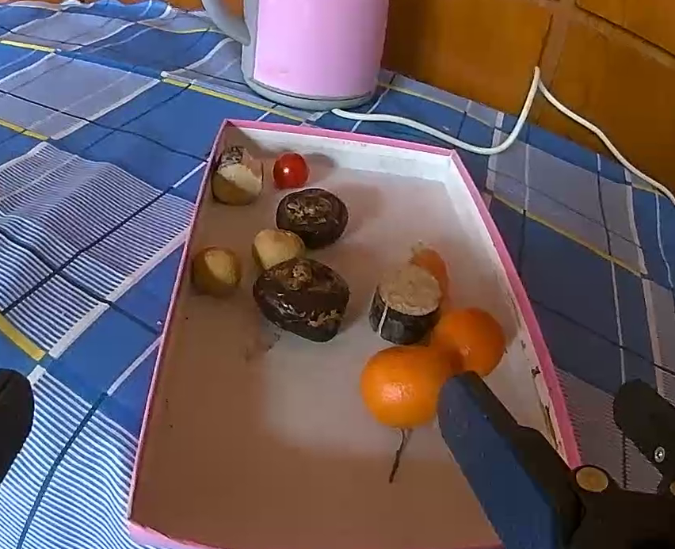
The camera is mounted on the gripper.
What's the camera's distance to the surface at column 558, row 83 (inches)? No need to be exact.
20 inches.
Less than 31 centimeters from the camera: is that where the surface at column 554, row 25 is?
No.
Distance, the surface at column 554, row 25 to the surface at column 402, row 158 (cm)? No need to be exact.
31 centimeters.
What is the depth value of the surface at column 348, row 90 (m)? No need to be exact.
0.44 meters.
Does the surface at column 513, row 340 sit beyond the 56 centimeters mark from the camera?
No.
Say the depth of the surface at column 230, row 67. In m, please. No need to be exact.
0.49 meters.
